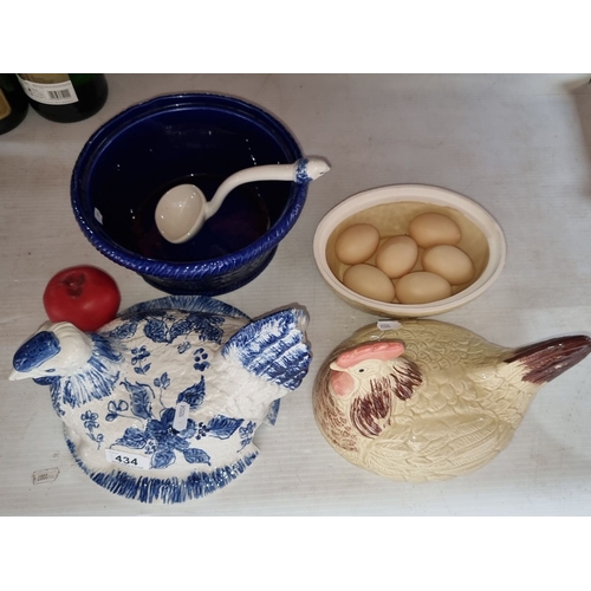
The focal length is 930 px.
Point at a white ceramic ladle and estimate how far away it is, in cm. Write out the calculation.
Position in the image: (197, 209)
Endpoints: (156, 221), (322, 158)
Apparent span = sqrt((322 - 156)^2 + (221 - 158)^2) = 178 px
Physical span ≈ 19.1 cm
Depth = focal length * physical span / apparent span = 930 * 19.1 / 178 = 99.8 cm
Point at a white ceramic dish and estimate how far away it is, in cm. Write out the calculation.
Position in the image: (396, 222)
Endpoints: (316, 234), (505, 246)
Apparent span = sqrt((505 - 316)^2 + (246 - 234)^2) = 189 px
Physical span ≈ 20.4 cm
Depth = focal length * physical span / apparent span = 930 * 20.4 / 189 = 100.4 cm
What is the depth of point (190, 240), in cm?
101.9
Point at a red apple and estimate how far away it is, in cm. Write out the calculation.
Position in the image: (82, 297)
Endpoints: (43, 294), (119, 299)
Apparent span = sqrt((119 - 43)^2 + (299 - 294)^2) = 76 px
Physical span ≈ 8.0 cm
Depth = focal length * physical span / apparent span = 930 * 8.0 / 76 = 97.9 cm
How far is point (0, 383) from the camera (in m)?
0.980
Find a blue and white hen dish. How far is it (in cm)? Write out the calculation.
Position in the image: (167, 391)
Endpoints: (11, 377), (306, 370)
Apparent span = sqrt((306 - 11)^2 + (377 - 370)^2) = 295 px
Physical span ≈ 27.0 cm
Depth = focal length * physical span / apparent span = 930 * 27.0 / 295 = 85.1 cm
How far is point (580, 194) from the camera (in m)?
1.102
